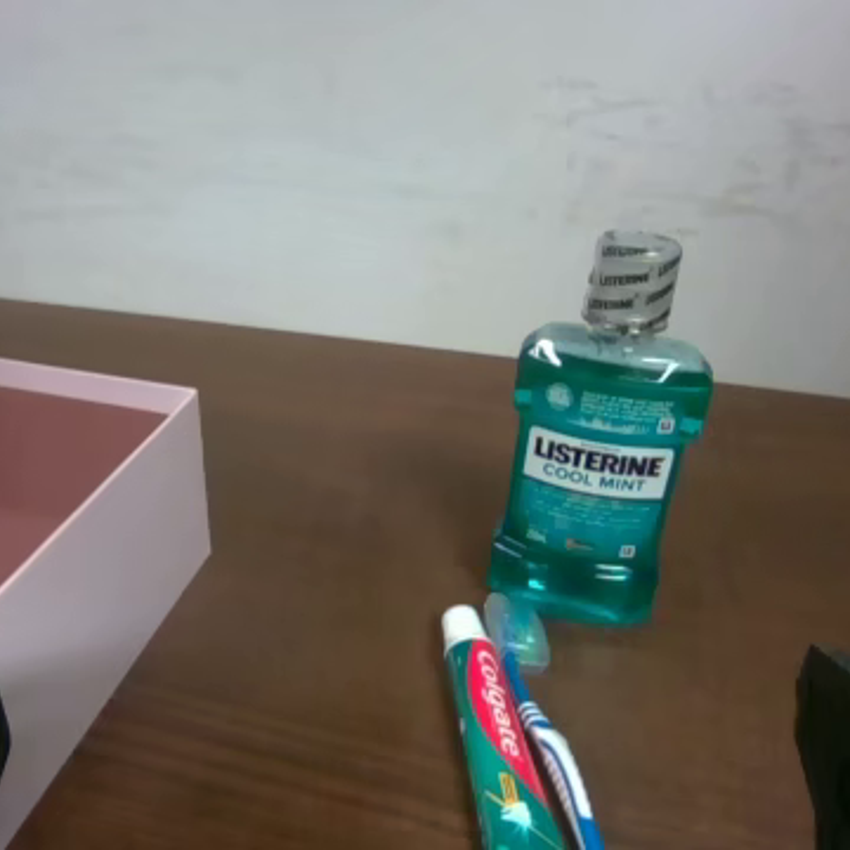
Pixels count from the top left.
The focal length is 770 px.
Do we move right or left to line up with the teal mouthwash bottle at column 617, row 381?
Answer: right
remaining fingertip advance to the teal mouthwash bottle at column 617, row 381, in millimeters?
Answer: 205
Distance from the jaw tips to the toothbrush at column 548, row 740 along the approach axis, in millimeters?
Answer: 135
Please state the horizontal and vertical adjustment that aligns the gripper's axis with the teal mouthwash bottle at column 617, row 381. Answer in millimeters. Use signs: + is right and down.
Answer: (+94, +38)
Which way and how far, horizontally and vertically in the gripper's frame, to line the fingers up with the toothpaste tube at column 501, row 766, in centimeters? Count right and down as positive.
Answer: (+4.5, +14.8)
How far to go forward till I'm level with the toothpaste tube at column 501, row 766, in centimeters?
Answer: 12.1
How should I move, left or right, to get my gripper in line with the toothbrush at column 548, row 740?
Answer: right
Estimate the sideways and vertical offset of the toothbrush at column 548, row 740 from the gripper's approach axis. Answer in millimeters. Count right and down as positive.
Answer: (+64, +151)
